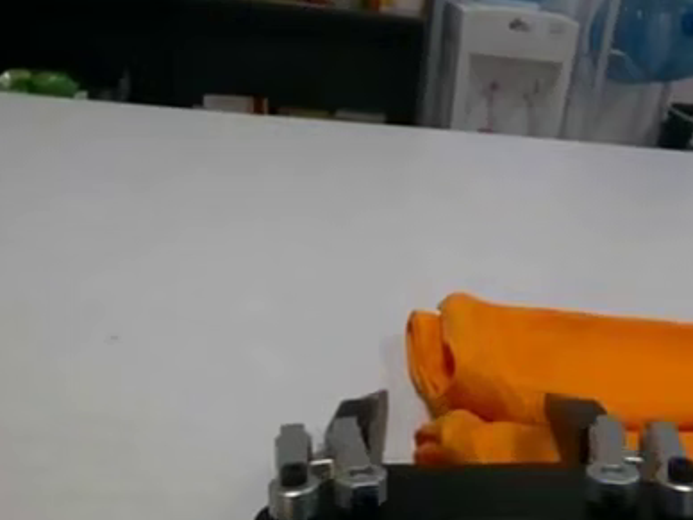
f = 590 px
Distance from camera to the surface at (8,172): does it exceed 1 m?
no

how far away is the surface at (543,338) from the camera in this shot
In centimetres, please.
Depth: 27.6 cm.

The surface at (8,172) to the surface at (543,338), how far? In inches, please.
It comes to 15.1 in.

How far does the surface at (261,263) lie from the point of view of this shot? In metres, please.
0.339 m from the camera.

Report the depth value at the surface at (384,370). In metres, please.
The camera is 0.261 m from the surface at (384,370).

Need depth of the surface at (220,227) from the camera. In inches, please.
Depth: 15.0 in.

